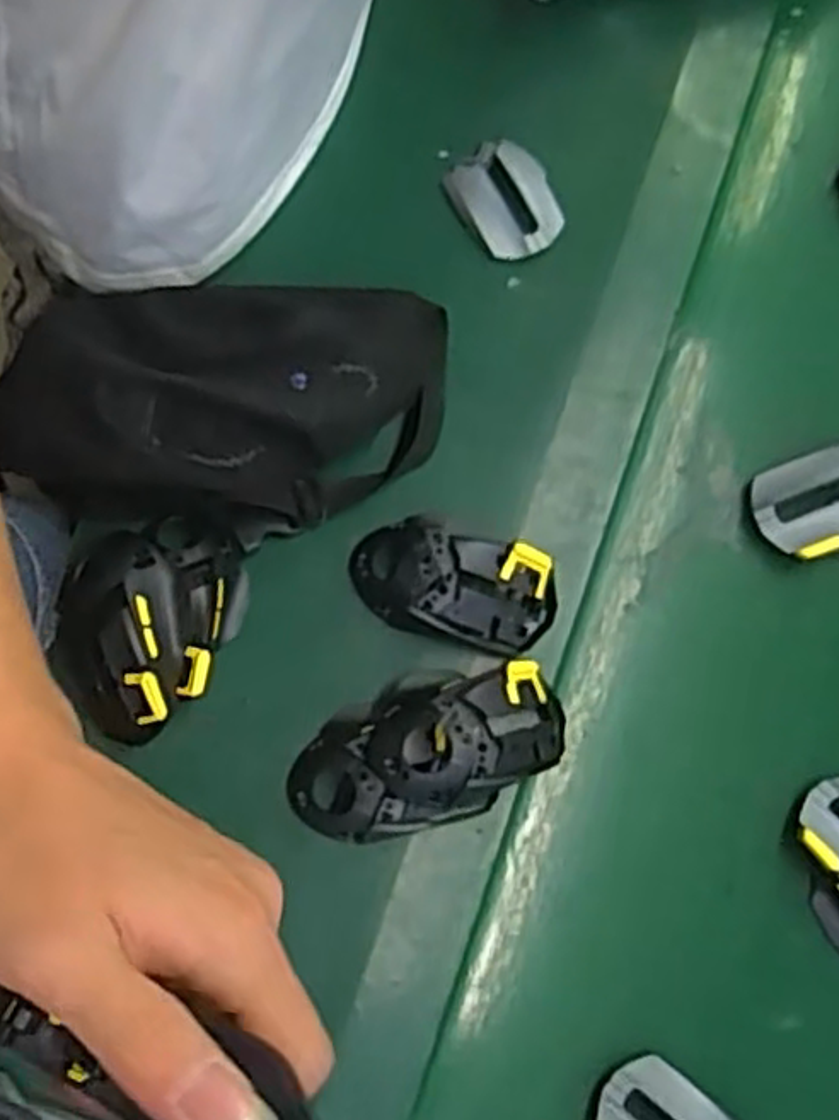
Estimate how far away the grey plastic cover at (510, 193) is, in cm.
70.4
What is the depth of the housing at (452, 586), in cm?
64.0
